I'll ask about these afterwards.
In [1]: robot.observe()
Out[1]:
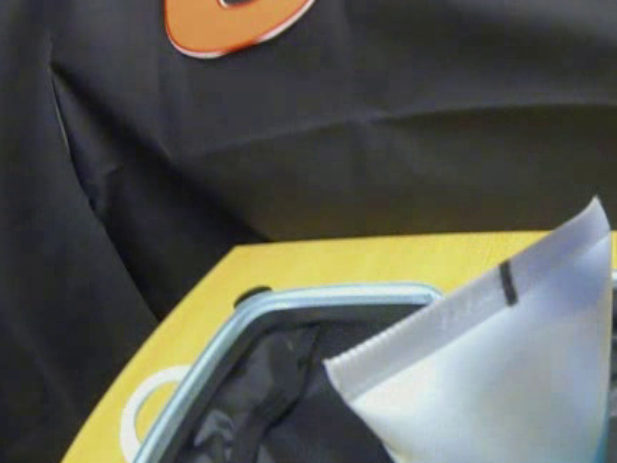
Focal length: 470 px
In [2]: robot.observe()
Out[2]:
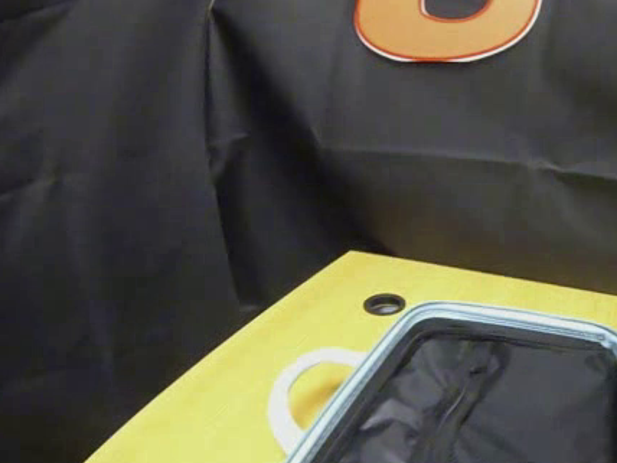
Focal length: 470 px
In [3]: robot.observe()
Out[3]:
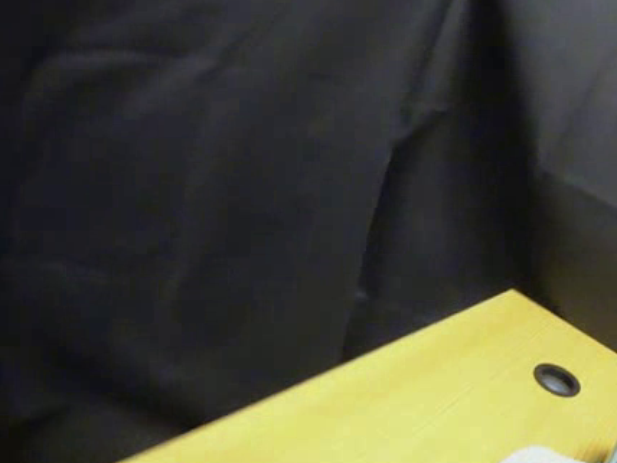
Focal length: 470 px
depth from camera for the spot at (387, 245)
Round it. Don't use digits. sixty-five centimetres
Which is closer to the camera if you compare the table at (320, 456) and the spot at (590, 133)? the table at (320, 456)
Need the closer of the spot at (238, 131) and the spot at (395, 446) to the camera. the spot at (395, 446)
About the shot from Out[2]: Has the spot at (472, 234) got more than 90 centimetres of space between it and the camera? no
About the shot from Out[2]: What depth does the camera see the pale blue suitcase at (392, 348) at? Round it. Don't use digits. thirty-five centimetres
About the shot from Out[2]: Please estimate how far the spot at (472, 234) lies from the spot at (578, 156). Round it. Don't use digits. nineteen centimetres
